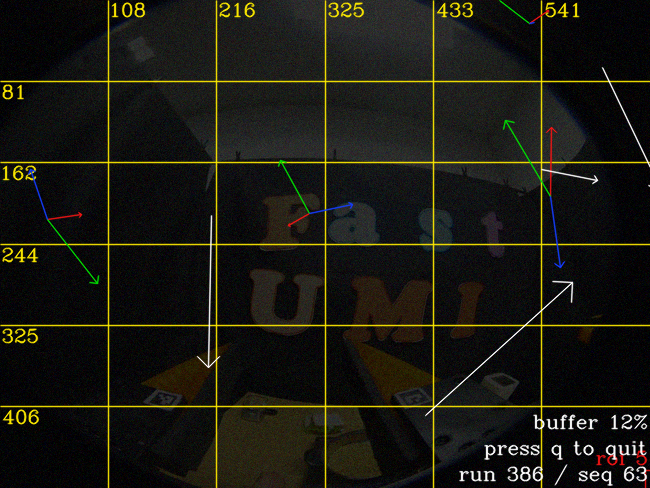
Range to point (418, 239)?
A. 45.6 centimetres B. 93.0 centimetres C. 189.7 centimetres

B

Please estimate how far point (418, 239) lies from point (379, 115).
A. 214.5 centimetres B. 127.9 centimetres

A

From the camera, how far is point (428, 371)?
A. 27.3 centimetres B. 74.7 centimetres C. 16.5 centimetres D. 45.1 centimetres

B

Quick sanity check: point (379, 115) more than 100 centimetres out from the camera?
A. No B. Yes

B

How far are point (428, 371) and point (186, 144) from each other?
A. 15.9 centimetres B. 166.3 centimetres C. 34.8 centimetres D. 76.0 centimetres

B

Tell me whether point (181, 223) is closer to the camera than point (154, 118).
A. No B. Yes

A

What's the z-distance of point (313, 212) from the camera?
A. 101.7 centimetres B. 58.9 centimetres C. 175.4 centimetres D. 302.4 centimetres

A

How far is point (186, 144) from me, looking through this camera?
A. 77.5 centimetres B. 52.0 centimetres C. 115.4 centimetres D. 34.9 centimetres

A

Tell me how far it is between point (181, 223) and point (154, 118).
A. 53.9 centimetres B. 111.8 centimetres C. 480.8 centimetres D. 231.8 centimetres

A

